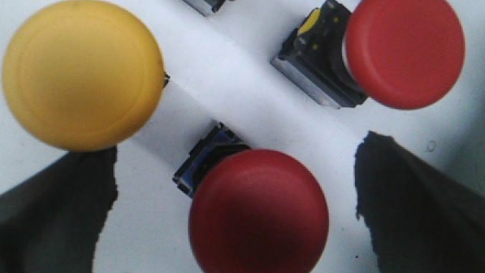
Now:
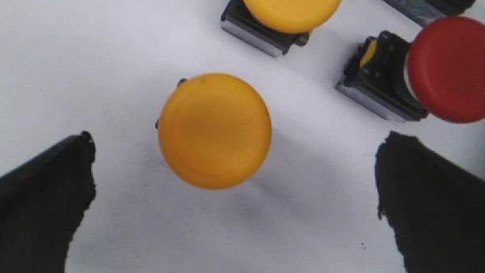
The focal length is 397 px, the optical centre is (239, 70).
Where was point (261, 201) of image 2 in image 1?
[165, 180]
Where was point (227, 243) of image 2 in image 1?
[116, 225]
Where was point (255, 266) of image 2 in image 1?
[146, 255]
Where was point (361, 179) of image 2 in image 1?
hidden
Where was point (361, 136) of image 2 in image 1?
[291, 121]
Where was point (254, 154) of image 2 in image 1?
[134, 113]
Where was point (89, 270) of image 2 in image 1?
out of view
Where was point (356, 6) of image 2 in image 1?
out of view
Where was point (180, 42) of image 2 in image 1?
out of view
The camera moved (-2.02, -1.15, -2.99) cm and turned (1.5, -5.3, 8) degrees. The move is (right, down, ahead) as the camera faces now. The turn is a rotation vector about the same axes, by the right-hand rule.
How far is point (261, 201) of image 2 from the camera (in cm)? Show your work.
In image 1: (165, 180)
Lens distortion: small
Without the rotation = (165, 180) rotated by (-1.5, 5.3, -8) degrees = (219, 197)
Parallax in x = 219 - 261 = -42 px
Pixels from centre = 219 - 239 = -20 px
Depth = (focal length × move right - pixels from centre × move ahead) / parallax = (397 × (-2.02) - (-20) × (-2.99)) / (-42) = (-801.94 - 59.8) / (-42) = -861.74 / (-42) = 20.5 cm
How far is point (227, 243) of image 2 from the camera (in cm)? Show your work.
In image 1: (116, 225)
Lens distortion: small
Without the rotation = (116, 225) rotated by (-1.5, 5.3, -8) degrees = (177, 247)
Parallax in x = 177 - 227 = -50 px
Pixels from centre = 177 - 239 = -62 px
Depth = (focal length × move right - pixels from centre × move ahead) / parallax = (397 × (-2.02) - (-62) × (-2.99)) / (-50) = (-801.94 - 185.38) / (-50) = -987.32 / (-50) = 19.7 cm
